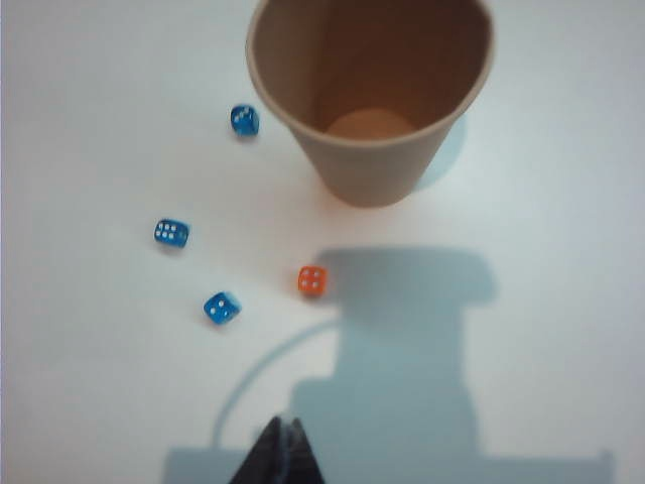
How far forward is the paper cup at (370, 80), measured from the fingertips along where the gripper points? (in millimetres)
About 155 millimetres
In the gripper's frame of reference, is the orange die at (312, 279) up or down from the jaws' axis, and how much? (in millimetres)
Down: 41 millimetres
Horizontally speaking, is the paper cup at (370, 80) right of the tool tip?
Yep
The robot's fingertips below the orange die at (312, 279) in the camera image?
Yep
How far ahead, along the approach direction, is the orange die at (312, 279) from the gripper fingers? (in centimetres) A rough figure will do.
About 10 centimetres
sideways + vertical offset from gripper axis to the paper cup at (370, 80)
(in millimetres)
Right: 25 millimetres and up: 35 millimetres
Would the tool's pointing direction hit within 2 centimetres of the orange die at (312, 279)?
Nope
